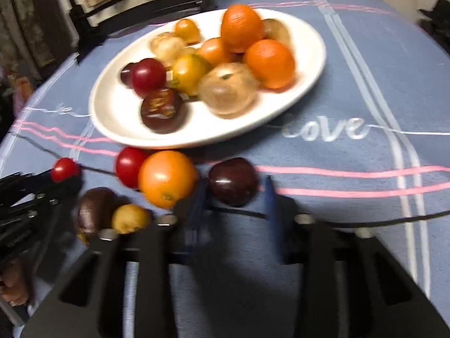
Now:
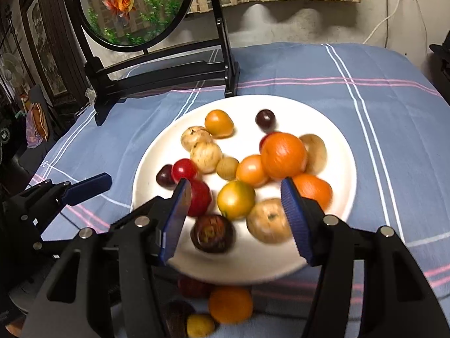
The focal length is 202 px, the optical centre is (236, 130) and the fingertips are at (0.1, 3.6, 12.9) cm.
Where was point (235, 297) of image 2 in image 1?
[174, 155]
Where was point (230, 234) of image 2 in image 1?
[184, 111]
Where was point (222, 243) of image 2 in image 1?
[172, 111]
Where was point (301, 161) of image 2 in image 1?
[259, 30]
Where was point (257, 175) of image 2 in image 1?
[217, 54]
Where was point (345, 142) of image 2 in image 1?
[311, 29]
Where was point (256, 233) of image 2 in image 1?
[207, 96]
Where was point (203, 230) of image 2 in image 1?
[150, 100]
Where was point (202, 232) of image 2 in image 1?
[148, 103]
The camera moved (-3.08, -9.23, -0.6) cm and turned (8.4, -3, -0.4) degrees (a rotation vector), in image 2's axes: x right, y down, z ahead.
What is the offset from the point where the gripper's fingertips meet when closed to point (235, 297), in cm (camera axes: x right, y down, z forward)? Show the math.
In image 1: (174, 155)
Lens distortion: too large to triangulate
Depth: about 11.6 cm
Right of the camera: about -0.1 cm
Down from the camera: about 12.8 cm
Offset = (right, down, depth) - fingertips = (-0.1, 12.8, 11.6) - (0.1, 3.6, 12.9) = (-0.2, 9.2, -1.3) cm
If I closed now, would that point be between the fingertips? no
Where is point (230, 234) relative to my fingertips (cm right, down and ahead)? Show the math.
In image 1: (184, 111)
Lens distortion: too large to triangulate
Depth: about 16.5 cm
Right of the camera: about -0.6 cm
Down from the camera: about 9.3 cm
Offset = (right, down, depth) - fingertips = (-0.6, 9.3, 16.5) - (0.1, 3.6, 12.9) = (-0.7, 5.7, 3.6) cm
If I closed now, would that point be between the fingertips? no
